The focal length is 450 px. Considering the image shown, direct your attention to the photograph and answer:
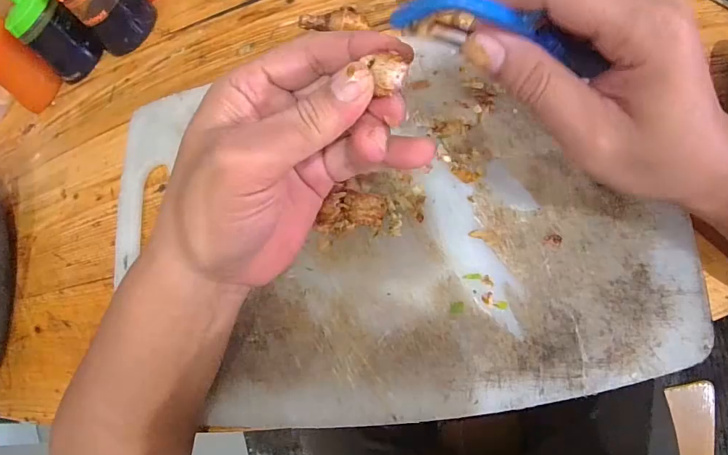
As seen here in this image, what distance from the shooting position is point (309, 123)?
0.529ft

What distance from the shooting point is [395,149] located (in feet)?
0.591

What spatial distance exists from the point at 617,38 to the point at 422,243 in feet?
0.524

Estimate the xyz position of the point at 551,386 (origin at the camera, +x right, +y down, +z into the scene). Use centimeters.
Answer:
(9.8, 8.8, 21.5)

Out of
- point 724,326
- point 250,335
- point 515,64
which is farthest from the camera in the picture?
point 724,326

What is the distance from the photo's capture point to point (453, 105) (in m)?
0.269

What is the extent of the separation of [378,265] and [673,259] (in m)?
0.174

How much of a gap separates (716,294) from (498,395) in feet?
0.493

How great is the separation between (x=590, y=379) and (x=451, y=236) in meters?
0.113

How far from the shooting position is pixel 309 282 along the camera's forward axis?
0.865 ft

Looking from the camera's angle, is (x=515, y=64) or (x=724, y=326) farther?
(x=724, y=326)

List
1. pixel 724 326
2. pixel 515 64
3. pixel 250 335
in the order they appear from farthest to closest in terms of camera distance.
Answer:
pixel 724 326 → pixel 250 335 → pixel 515 64

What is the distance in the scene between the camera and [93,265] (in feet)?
1.043

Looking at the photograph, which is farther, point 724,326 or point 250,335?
point 724,326

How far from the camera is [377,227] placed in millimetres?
259

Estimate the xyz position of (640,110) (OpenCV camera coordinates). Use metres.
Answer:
(0.095, -0.040, 0.128)

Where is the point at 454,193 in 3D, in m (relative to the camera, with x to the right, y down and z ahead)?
(0.052, -0.020, 0.256)

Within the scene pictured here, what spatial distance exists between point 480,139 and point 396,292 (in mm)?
104

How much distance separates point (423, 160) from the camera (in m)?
0.180

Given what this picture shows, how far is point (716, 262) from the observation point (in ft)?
0.696

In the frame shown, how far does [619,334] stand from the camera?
212mm

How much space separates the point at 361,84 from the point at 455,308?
0.447ft
